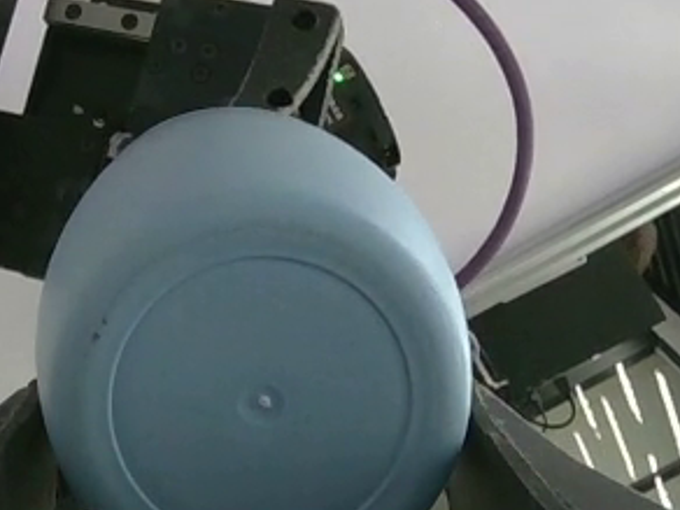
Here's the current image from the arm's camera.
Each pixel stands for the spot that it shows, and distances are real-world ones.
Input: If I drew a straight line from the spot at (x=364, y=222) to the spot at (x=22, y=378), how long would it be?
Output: 82.8 cm.
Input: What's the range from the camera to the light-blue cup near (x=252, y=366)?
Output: 11.6 cm.
